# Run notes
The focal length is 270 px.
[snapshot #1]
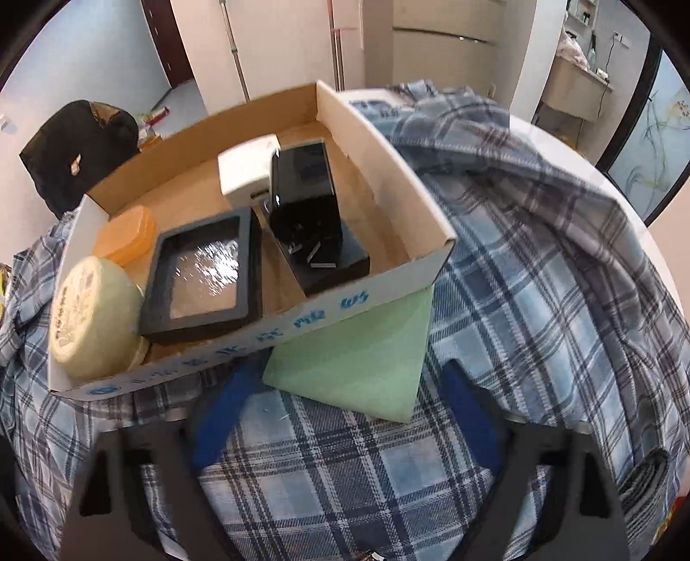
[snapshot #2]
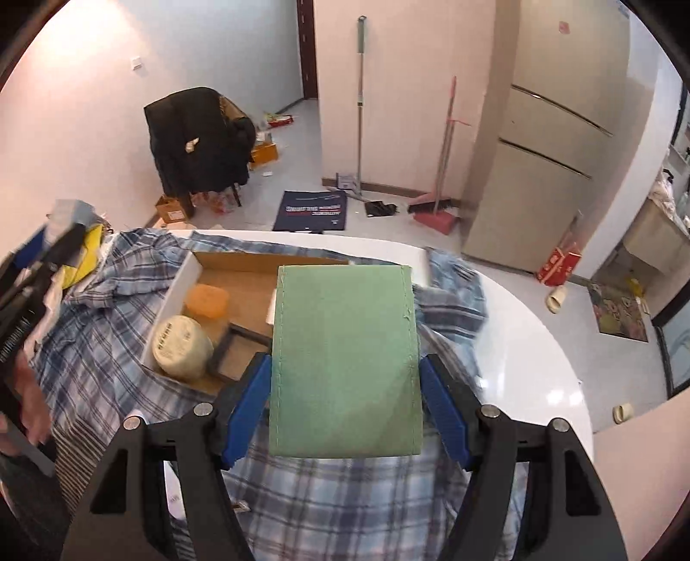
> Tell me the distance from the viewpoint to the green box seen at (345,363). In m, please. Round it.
0.12
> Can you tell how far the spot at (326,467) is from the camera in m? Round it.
0.22
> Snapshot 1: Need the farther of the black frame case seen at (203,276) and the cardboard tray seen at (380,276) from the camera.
black frame case
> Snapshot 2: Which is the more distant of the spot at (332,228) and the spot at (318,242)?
spot at (332,228)
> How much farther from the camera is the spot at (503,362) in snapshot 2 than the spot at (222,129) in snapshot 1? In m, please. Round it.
0.11
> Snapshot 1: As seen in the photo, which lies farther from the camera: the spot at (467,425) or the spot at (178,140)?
spot at (178,140)
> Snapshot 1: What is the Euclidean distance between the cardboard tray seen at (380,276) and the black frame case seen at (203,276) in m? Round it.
0.11
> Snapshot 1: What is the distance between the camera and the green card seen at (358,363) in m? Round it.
0.11
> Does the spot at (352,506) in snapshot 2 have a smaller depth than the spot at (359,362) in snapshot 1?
no
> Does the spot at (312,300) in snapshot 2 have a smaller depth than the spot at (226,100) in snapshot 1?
yes
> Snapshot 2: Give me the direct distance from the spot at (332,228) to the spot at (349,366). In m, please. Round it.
1.46
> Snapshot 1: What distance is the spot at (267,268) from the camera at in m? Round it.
0.14
